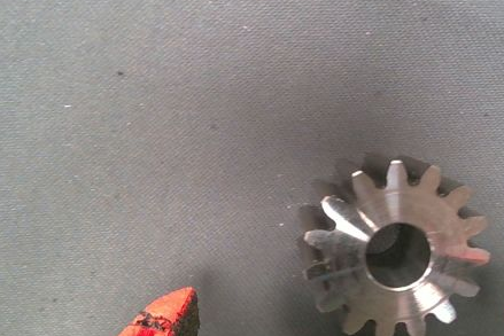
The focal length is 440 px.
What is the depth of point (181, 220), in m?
0.110
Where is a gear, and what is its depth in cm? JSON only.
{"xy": [396, 251], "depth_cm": 10.7}
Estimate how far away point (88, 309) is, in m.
0.111
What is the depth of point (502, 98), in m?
0.112
